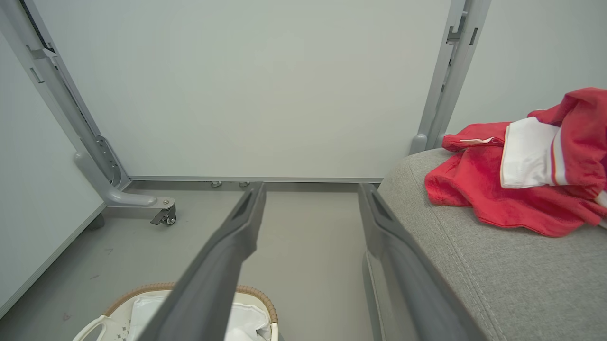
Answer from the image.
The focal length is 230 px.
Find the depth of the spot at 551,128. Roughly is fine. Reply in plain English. Somewhere near 26 cm.
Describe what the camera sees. The gripper's two dark fingers point toward a grey floor enclosed by white panels, one of which has a caster wheel at its base. On the right, a crumpled red and white cloth item lies on a grey fabric surface. At the bottom left is a light-coloured basket with a brown rim and white material inside.
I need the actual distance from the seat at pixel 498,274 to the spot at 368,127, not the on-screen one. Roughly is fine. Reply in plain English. I'd say 49 cm.
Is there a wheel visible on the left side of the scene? Yes, there is.
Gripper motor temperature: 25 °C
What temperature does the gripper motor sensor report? The gripper motor temperature is 25 °C.
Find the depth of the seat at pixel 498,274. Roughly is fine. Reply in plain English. Its depth is about 21 cm.
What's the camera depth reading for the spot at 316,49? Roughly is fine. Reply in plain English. Maybe 54 cm.
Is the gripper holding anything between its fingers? No, there is nothing between the gripper's fingers.
